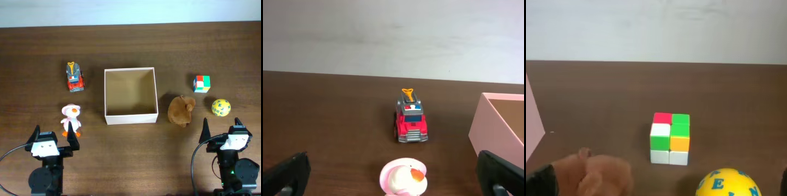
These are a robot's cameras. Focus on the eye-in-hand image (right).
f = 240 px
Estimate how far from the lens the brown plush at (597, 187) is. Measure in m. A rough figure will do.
Roughly 0.22 m from the viewpoint.
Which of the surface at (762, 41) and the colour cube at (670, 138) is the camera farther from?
The farther one is the surface at (762, 41).
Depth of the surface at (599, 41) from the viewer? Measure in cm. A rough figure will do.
Maybe 60 cm.
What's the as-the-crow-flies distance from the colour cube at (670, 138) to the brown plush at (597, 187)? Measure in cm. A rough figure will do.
Close to 11 cm.
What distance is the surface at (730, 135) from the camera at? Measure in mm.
Estimated at 369 mm.
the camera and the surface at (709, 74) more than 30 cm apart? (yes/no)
yes
